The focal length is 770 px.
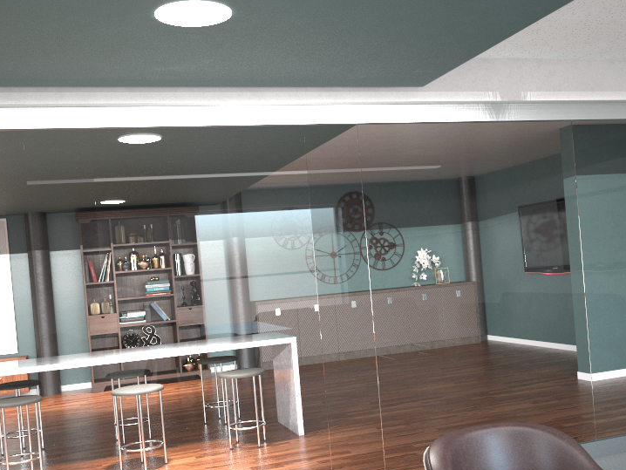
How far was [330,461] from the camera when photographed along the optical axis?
3734 mm

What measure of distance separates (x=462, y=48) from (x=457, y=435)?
1893 mm

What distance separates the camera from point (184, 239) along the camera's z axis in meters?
3.60

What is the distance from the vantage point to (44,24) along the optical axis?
2576 mm

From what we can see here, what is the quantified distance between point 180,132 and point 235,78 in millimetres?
400

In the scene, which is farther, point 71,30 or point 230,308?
point 230,308

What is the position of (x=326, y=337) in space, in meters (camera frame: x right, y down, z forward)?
(0.07, 0.50, 3.77)

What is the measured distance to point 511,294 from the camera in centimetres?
408

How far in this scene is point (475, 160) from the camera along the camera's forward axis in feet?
13.3

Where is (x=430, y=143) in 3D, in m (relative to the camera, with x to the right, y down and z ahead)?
(0.61, -0.47, 3.99)

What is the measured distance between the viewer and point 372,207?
3.88 meters

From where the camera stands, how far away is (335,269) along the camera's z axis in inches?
150

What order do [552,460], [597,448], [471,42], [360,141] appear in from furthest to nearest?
[597,448]
[360,141]
[471,42]
[552,460]

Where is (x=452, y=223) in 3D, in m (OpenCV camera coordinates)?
(0.73, -0.06, 4.00)

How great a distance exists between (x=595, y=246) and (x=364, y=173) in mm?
1418

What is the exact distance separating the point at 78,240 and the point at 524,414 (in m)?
2.43

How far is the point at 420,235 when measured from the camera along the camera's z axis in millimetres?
3947

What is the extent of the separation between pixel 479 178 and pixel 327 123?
0.88 meters

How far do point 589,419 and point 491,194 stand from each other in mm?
1374

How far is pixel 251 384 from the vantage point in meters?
3.65

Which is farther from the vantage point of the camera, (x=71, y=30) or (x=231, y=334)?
(x=231, y=334)

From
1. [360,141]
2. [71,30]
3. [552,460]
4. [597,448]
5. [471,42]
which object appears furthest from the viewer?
[597,448]
